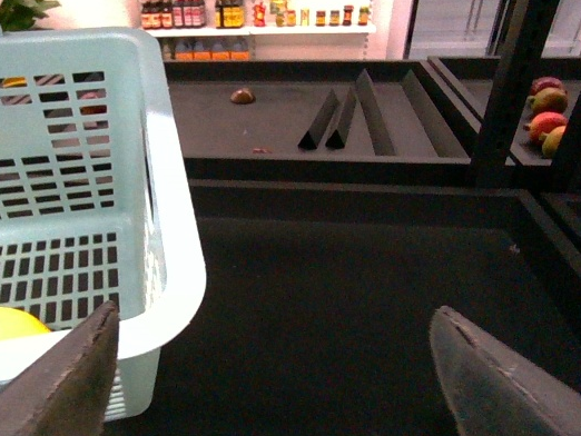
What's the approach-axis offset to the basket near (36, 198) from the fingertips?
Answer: The basket lies ahead of the gripper tips, along the gripper axis, by 31.2cm.
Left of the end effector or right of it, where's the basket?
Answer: For alignment with the basket, the direction of travel is left.
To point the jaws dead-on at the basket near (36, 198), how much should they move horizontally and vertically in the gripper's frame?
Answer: To line the gripper up with the basket near (36, 198) in its own frame, it should move 20.9cm to the left and 12.9cm down.
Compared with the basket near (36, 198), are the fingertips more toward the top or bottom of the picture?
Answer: The fingertips are nearer the bottom of the picture than the basket near (36, 198).
